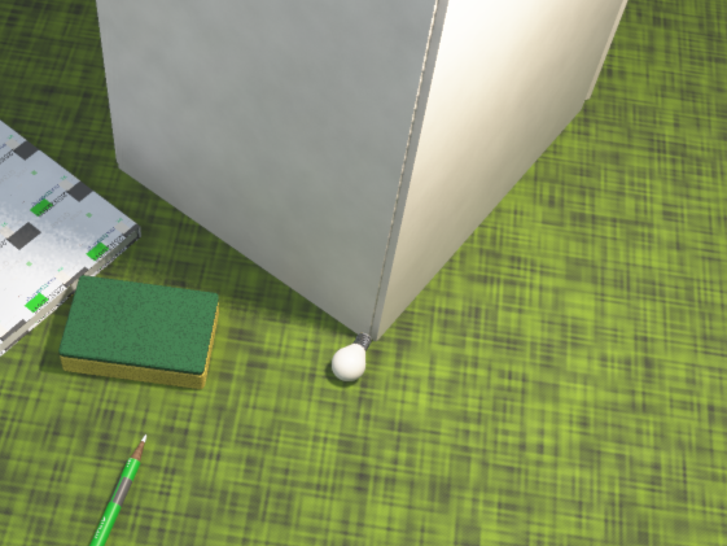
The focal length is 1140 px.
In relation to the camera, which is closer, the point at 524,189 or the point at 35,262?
the point at 35,262

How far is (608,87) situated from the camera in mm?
1044

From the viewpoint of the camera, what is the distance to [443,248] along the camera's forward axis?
2.898 ft

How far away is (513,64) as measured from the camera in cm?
75.3

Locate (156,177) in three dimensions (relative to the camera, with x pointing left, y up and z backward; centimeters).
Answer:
(16.7, 7.7, -90.7)

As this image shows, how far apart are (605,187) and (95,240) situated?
431 mm

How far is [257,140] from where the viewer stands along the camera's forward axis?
778 mm

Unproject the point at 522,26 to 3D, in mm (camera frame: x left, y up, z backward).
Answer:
(-101, 156, -721)

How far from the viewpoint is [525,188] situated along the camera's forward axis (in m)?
0.97

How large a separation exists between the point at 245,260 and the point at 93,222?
0.402 ft

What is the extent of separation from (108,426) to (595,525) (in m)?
0.35

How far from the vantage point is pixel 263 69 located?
0.72 meters

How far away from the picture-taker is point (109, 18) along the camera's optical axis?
79.1 cm

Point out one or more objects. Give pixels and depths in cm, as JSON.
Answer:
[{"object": "sponge", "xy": [140, 332], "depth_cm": 82.2}, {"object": "bulb", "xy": [351, 358], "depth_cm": 83.2}]

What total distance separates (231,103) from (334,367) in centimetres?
20.9

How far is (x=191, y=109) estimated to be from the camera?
2.639 feet
